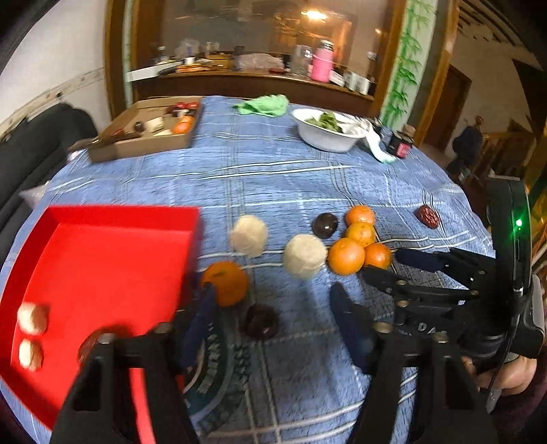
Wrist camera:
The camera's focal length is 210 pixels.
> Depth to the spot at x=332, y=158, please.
34.1 centimetres
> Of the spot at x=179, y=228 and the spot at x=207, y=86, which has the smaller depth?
the spot at x=179, y=228
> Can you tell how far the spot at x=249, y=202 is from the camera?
24.6 centimetres
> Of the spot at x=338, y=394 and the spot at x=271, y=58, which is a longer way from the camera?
the spot at x=271, y=58
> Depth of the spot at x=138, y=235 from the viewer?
19.0 centimetres
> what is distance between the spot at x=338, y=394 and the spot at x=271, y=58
118.4 centimetres
